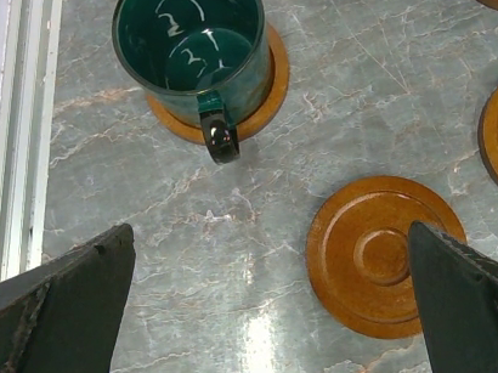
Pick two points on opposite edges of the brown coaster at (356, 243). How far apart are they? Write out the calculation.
True size: about 10.7 cm
Opposite edges: (344, 323), (412, 182)
Size in the image = sqrt((412 - 344)^2 + (323 - 182)^2) = 157 px
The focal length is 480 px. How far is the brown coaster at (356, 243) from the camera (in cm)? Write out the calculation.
Depth = focal length * true size / size in the image = 480 * 10.7 / 157 = 32.7 cm
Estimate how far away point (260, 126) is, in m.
0.349
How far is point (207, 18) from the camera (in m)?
0.337
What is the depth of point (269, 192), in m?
0.345
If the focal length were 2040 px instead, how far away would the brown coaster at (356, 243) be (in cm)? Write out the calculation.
Depth = focal length * true size / size in the image = 2040 * 10.7 / 157 = 139.0 cm
